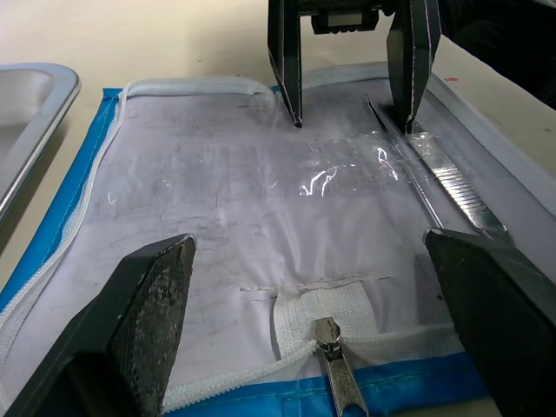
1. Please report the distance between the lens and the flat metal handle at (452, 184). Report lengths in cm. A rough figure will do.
13 centimeters
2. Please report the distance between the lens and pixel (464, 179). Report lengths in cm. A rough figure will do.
13 centimeters
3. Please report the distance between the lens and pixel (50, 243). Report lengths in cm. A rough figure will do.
11 centimeters
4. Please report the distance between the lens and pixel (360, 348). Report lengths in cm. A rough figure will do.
9 centimeters
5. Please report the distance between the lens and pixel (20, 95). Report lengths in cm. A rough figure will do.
18 centimeters
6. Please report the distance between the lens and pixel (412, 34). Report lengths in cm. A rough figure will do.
14 centimeters
